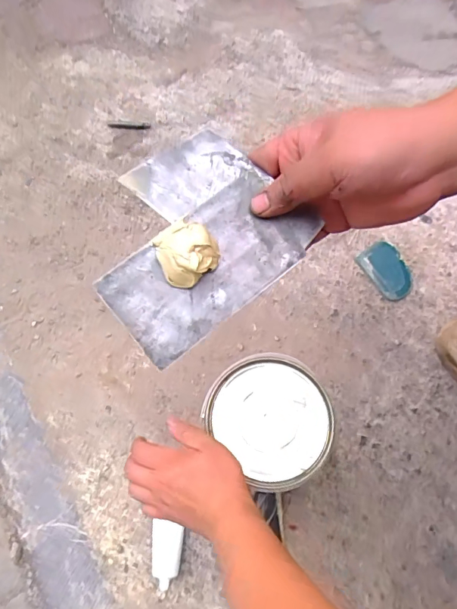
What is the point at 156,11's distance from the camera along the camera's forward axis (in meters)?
1.009

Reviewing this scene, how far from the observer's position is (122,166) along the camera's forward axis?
2.855ft

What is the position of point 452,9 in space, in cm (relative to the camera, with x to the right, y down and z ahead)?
(50.2, -66.4, 98.9)

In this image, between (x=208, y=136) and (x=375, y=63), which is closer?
(x=208, y=136)

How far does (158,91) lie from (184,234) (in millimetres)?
774

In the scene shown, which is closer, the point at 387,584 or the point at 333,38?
the point at 387,584

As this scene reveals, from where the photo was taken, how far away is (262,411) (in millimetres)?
539

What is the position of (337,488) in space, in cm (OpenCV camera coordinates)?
(15.9, 27.0, 64.4)

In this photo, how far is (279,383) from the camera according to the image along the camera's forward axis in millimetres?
550

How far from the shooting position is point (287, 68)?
0.931 m

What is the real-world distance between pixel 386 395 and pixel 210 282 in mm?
494

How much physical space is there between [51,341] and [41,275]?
12.9cm

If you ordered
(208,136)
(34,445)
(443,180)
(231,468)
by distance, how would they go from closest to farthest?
(443,180), (208,136), (231,468), (34,445)

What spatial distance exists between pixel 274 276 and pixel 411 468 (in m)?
0.496

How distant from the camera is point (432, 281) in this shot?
0.742 m

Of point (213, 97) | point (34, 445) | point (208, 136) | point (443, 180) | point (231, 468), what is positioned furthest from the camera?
point (213, 97)

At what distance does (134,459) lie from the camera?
0.492 m

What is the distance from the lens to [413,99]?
2.947 feet

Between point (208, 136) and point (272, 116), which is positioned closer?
point (208, 136)

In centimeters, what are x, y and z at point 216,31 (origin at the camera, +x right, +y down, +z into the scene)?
(-2.8, -60.7, 97.7)

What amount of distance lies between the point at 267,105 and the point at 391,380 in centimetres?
58.7

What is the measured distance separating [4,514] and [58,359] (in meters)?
0.242

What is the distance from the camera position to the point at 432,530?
62.0 cm
